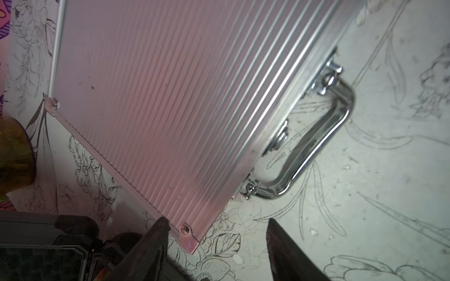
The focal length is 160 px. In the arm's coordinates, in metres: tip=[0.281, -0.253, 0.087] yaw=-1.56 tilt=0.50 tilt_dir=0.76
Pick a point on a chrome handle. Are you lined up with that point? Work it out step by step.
Chrome handle: pixel (268, 190)
Going straight down, the gripper lands at: (226, 210)
Offset right in the picture ≈ 0.025 m
Offset up in the picture ≈ -0.006 m, after correcting for the viewing angle (in raw pixels, the point is above the landing spot)
Picture right, in the arm's axes = (cos(yaw), sin(yaw)) = (cos(-1.56), sin(-1.56)) = (0.011, -1.000)
Picture up, in the arm's axes = (-sin(yaw), cos(yaw)) = (1.000, 0.011)
Move = offset right × picture right + offset up × picture up = 0.025 × (0.011, -1.000) + (-0.006) × (1.000, 0.011) = (-0.006, -0.025) m
Target = tip + move = (0.281, -0.253) + (-0.006, -0.025) = (0.275, -0.278) m
Length of the move = √((-0.006)² + (-0.025)²) = 0.026 m
Lined up (within 0.02 m)? 0.026 ≥ 0.02, so no
